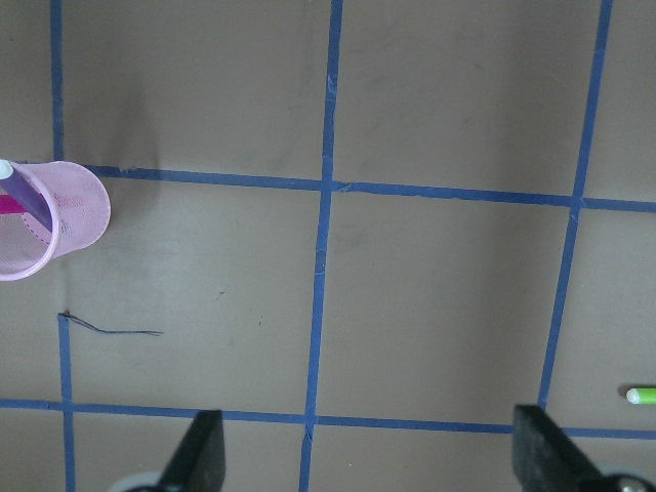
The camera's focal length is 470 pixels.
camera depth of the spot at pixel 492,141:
44.1 cm.
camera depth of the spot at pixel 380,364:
48.1 cm.
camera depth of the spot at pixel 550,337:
48.0 cm.
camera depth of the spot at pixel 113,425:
48.7 cm.
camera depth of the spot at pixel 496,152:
44.3 cm.
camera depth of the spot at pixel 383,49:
42.3 cm.
